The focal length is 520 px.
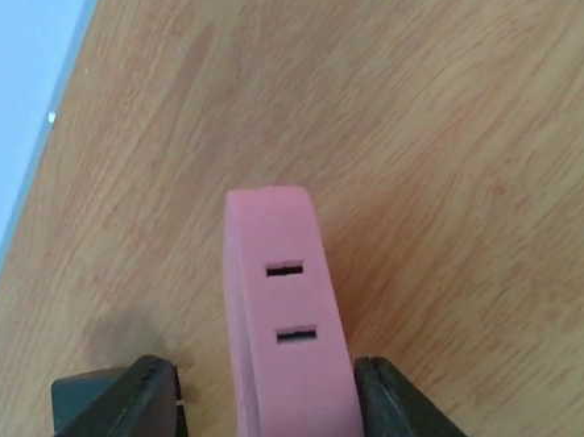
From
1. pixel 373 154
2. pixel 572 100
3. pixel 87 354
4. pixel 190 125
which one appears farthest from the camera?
pixel 87 354

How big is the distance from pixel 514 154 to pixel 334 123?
45 millimetres

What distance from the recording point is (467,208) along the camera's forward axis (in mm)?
114

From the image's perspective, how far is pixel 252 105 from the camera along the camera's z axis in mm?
152

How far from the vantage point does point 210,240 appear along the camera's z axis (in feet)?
0.55

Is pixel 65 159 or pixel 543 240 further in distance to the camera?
pixel 65 159

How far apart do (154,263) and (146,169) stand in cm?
3.5

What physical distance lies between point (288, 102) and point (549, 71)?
0.217 feet

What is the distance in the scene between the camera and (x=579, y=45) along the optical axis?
98 mm

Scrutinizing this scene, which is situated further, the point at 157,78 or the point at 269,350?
the point at 157,78

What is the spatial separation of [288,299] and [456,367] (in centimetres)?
4.9

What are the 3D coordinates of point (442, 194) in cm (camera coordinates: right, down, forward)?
(3.3, -0.6, 11.7)

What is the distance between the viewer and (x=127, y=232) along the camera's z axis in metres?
0.20

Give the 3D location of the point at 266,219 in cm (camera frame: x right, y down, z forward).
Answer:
(-0.5, 0.0, 10.3)

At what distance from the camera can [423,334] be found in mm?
123

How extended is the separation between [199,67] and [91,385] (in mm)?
115

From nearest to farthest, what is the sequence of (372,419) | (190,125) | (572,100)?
(372,419) → (572,100) → (190,125)

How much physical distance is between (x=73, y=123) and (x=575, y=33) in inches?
7.65

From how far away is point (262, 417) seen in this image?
0.08m

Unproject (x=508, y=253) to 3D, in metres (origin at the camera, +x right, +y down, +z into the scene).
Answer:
(0.044, 0.007, 0.109)

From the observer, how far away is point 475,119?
0.365ft

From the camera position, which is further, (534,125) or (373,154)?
(373,154)

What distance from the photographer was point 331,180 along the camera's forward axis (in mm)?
136
